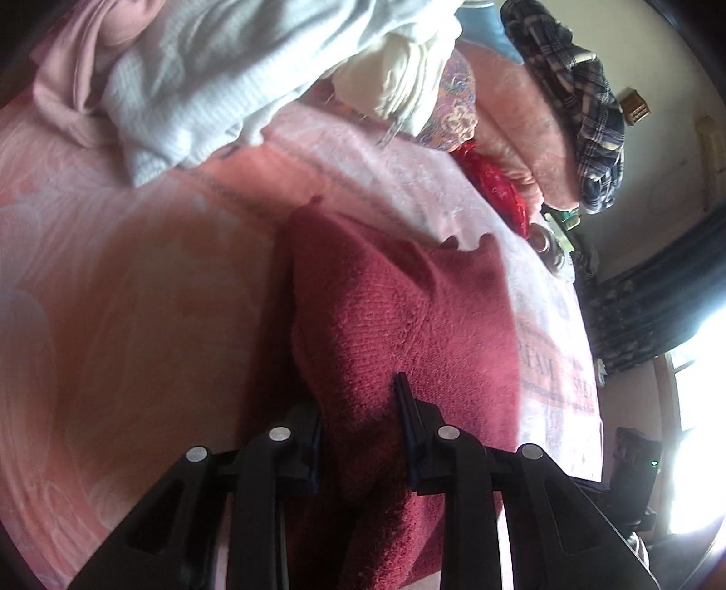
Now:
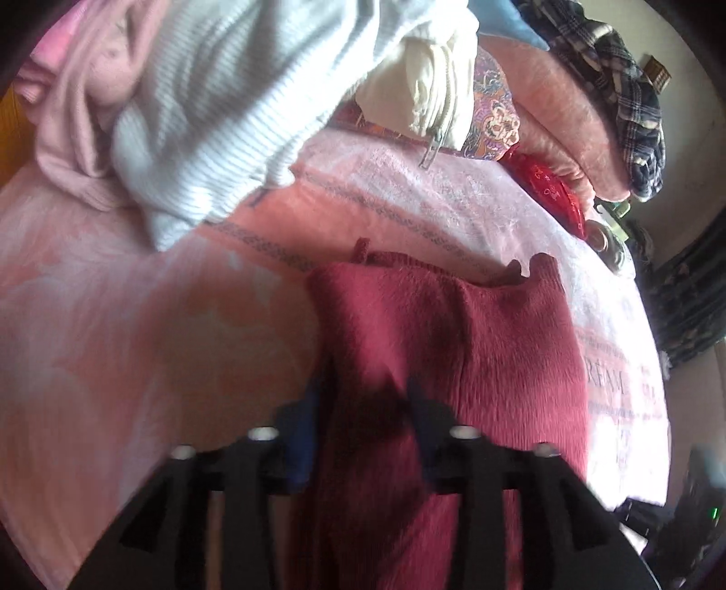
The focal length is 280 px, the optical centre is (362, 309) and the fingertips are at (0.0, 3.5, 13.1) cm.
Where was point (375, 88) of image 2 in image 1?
[351, 71]
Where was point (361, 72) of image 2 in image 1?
[344, 56]
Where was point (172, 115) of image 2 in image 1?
[171, 65]
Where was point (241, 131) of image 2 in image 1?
[233, 87]
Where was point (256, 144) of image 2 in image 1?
[243, 99]
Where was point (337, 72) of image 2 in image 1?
[324, 52]
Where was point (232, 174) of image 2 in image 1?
[216, 122]
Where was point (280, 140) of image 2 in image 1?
[264, 100]
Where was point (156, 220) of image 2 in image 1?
[137, 157]
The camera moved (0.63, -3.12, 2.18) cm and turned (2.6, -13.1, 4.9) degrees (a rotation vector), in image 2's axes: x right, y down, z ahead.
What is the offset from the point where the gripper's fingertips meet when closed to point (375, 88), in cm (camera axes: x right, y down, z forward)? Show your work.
Match in image 1: (351, 71)
Lens distortion: too large to triangulate
Depth ≈ 19.7 cm
Right of the camera ≈ 1.1 cm
Down from the camera ≈ -20.2 cm
Offset = (right, down, depth) - fingertips = (1.1, -20.2, 19.7) - (0.0, 3.5, 13.1) = (1.1, -23.7, 6.6) cm
Between the fingers? no
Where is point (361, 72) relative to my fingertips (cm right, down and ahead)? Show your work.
Match in image 1: (344, 56)
Lens distortion: too large to triangulate
Depth ≈ 16.8 cm
Right of the camera ≈ -0.1 cm
Down from the camera ≈ -19.4 cm
Offset = (right, down, depth) - fingertips = (-0.1, -19.4, 16.8) - (0.0, 3.5, 13.1) = (-0.1, -22.9, 3.7) cm
Between the fingers? no
